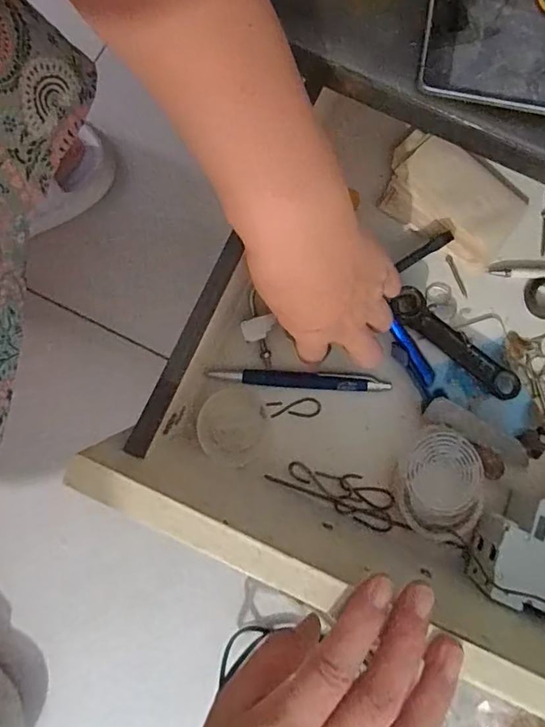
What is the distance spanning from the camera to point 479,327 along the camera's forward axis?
0.369m

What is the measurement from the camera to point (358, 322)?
29.7 centimetres

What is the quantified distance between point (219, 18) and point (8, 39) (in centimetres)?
13.1

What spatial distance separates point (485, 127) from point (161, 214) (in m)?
0.379

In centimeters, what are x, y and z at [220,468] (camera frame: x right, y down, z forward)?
(-3.4, 6.2, 36.9)

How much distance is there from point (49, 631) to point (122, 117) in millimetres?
519

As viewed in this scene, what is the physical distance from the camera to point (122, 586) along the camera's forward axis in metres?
0.566

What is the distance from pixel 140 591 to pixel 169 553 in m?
0.048

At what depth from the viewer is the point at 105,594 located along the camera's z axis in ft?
1.858

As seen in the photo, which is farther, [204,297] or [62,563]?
[62,563]

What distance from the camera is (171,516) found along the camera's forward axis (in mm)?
265

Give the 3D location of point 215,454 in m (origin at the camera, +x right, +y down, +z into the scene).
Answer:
(-0.037, 0.053, 0.369)

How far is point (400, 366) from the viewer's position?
1.199 ft

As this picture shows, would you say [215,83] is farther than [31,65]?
No

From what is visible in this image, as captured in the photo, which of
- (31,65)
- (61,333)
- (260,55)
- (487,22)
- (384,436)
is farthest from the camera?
(61,333)

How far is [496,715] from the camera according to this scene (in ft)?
1.511

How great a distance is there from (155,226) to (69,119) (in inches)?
9.84

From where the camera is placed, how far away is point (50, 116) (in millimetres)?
263

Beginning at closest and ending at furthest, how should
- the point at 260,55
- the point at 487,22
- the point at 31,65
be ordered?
the point at 260,55 < the point at 487,22 < the point at 31,65

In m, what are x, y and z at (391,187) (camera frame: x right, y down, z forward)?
(0.094, -0.141, 0.356)

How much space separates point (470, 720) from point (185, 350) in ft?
1.308

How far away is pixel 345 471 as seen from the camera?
37.6cm

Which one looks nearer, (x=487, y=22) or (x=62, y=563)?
(x=487, y=22)
